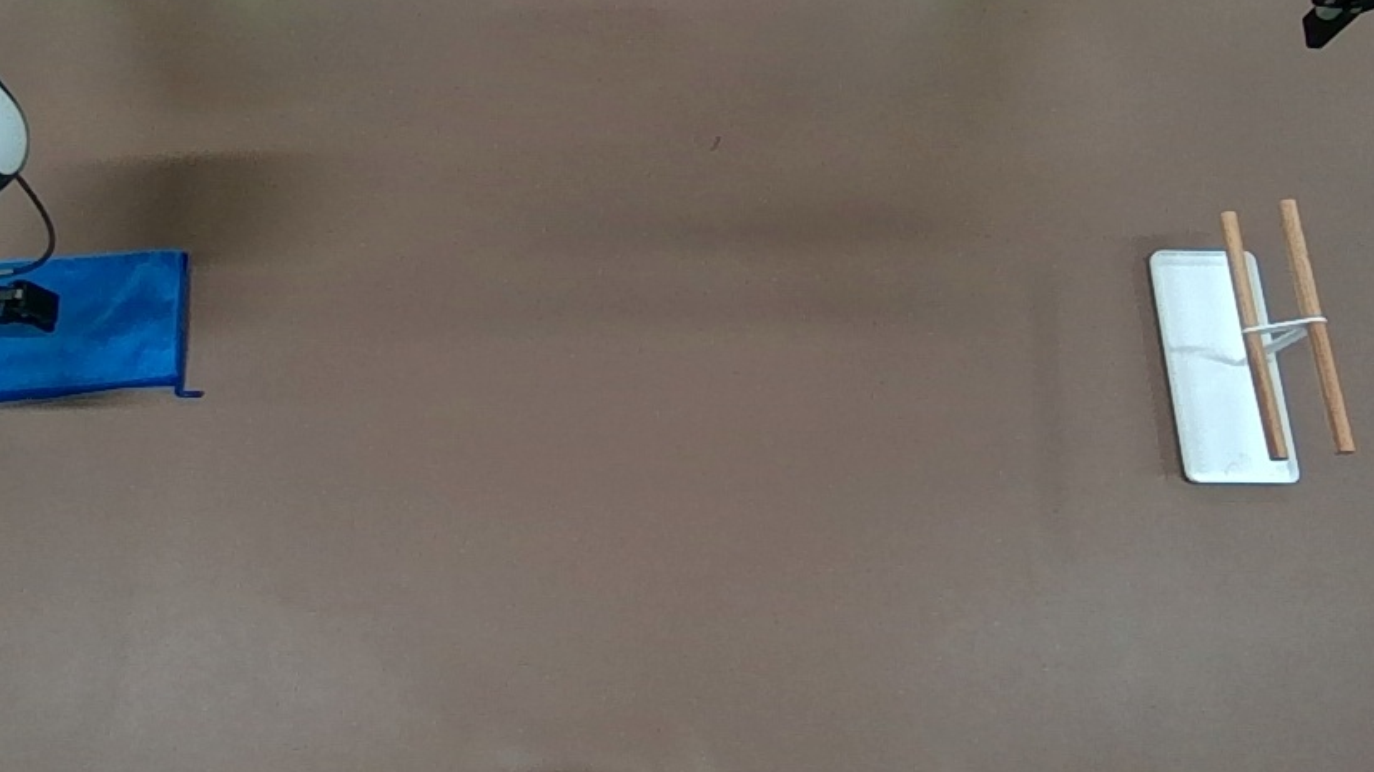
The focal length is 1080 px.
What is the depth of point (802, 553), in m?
1.05
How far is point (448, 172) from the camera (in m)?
1.19
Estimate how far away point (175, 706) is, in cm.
100.6
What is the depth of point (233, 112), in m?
1.23
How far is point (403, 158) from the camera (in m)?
1.20
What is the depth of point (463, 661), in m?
1.02
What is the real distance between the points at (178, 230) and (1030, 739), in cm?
98.9
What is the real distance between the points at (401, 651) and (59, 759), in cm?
32.4
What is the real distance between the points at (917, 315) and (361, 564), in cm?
61.5
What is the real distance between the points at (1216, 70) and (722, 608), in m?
0.82
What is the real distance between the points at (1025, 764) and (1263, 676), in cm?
24.1
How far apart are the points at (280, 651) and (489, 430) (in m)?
0.29
